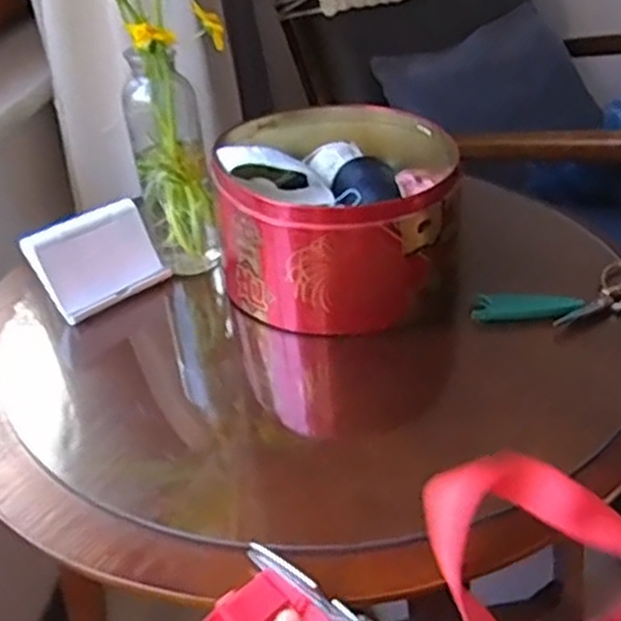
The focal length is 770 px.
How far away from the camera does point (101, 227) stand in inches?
27.04

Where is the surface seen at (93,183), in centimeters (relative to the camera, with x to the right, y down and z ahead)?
(-24.6, -14.8, 96.0)

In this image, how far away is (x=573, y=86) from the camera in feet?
4.51

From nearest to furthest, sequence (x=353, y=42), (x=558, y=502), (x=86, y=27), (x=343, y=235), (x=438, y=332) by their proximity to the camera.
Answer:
(x=558, y=502)
(x=343, y=235)
(x=438, y=332)
(x=86, y=27)
(x=353, y=42)

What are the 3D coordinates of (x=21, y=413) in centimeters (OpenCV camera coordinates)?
(-28.6, 10.5, 83.8)

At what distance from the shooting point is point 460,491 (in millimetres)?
431

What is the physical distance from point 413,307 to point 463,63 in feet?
2.62

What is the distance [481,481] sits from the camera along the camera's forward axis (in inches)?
16.95

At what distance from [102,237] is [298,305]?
18.2cm

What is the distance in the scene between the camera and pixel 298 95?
116.3 centimetres

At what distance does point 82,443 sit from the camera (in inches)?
33.47

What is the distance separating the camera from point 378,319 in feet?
2.05

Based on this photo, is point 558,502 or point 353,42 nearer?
point 558,502

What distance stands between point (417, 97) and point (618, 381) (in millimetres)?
760

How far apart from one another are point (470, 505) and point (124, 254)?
1.297 feet

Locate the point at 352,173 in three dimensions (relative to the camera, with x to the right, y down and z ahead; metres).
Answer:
(0.040, -0.121, 0.692)

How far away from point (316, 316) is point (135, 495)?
358 mm

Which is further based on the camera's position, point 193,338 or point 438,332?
point 193,338

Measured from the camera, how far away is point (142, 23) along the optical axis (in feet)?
2.02

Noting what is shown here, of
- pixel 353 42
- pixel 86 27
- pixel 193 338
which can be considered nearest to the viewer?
pixel 193 338

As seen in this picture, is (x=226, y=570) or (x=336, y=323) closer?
(x=226, y=570)

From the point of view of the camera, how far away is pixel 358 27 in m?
1.14

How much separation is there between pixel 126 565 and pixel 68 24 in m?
0.61
